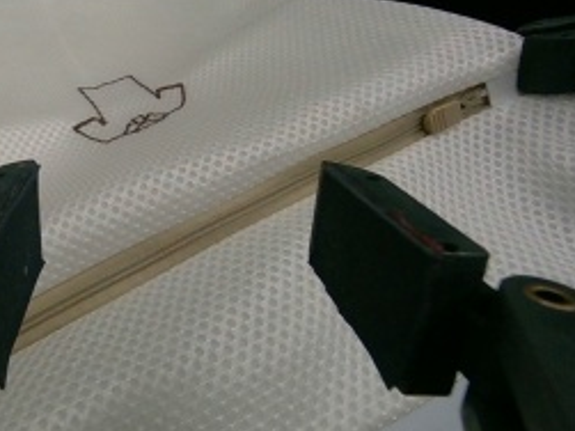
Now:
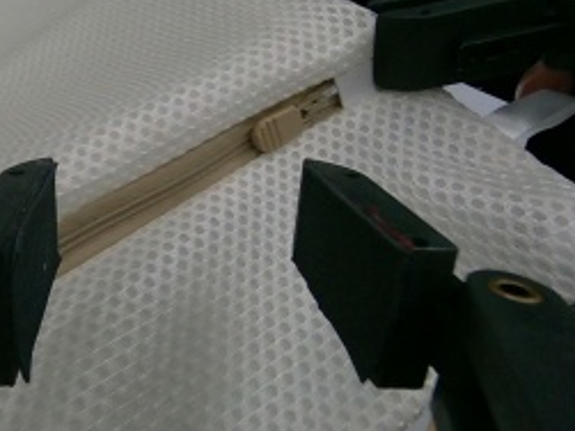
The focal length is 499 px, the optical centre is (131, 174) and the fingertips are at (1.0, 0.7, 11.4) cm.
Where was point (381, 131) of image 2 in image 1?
[524, 123]
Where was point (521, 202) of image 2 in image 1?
out of view
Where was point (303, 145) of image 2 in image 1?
[461, 130]
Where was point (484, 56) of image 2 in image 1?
out of view
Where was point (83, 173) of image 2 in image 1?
[295, 141]
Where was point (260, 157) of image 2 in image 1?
[428, 136]
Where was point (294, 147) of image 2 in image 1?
[454, 131]
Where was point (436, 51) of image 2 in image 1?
[572, 64]
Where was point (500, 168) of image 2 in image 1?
out of view
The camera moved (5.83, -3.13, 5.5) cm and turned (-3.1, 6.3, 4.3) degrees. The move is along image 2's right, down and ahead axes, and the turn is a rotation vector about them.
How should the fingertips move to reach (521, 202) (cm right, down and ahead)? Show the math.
Same point in image 1: out of view, so can't triangulate
Depth ≈ 10.9 cm
Right of the camera = (x - centre x) × depth / focal length = (521 - 131) × 10.9 / 499 = 8.5 cm
Down from the camera = (y - centre y) × depth / focal length = (202 - 174) × 10.9 / 499 = 0.6 cm
Offset = (right, down, depth) - fingertips = (8.5, 0.6, 10.9) - (1.0, 0.7, 11.4) = (7.5, -0.1, -0.5) cm
Between the fingers? no
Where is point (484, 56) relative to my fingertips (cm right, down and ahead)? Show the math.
Same point in image 1: out of view, so can't triangulate
Depth ≈ 13.7 cm
Right of the camera = (x - centre x) × depth / focal length = (484 - 131) × 13.7 / 499 = 9.7 cm
Down from the camera = (y - centre y) × depth / focal length = (56 - 174) × 13.7 / 499 = -3.2 cm
Offset = (right, down, depth) - fingertips = (9.7, -3.2, 13.7) - (1.0, 0.7, 11.4) = (8.7, -3.9, 2.3) cm
Between the fingers? no
